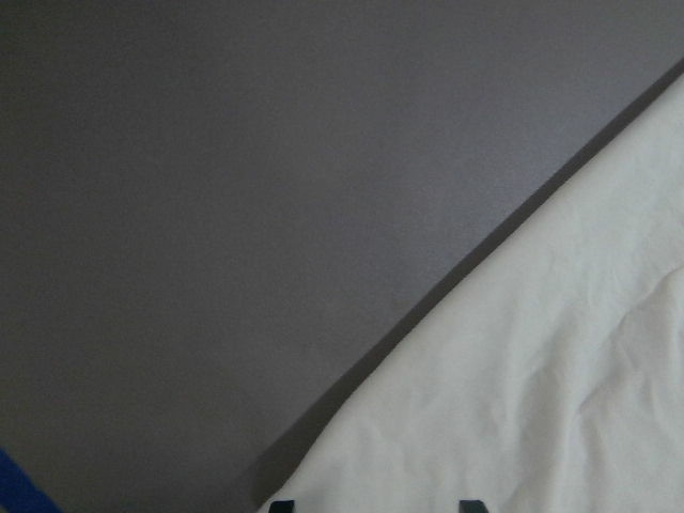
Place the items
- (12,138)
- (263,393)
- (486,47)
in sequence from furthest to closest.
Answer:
1. (486,47)
2. (263,393)
3. (12,138)

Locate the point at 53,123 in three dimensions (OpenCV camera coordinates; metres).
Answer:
(-0.083, -0.039, 0.143)

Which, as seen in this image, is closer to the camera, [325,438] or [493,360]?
[325,438]

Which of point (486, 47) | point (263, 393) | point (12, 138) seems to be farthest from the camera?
point (486, 47)

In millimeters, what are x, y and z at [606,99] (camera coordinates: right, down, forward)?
(120, -73, 225)

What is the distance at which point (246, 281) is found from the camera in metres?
0.167

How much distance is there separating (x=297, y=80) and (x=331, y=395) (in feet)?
0.368

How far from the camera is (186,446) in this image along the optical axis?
0.163 metres

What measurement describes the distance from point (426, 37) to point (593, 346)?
153 mm

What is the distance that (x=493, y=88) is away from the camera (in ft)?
0.660

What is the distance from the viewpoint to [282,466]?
0.176 metres

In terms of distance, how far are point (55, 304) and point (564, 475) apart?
0.206m

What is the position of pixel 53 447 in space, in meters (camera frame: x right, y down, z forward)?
(-0.086, 0.056, 0.148)

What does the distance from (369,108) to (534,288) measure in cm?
10.5

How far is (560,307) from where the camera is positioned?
8.70 inches

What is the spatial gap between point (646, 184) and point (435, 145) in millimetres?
119

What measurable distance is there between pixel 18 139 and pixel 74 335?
0.191 ft

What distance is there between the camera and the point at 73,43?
0.472 ft

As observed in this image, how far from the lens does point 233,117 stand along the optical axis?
0.163 m

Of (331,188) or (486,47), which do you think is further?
(486,47)

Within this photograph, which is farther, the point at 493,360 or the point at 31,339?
the point at 493,360

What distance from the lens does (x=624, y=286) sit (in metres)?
0.236

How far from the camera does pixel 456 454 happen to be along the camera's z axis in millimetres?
200
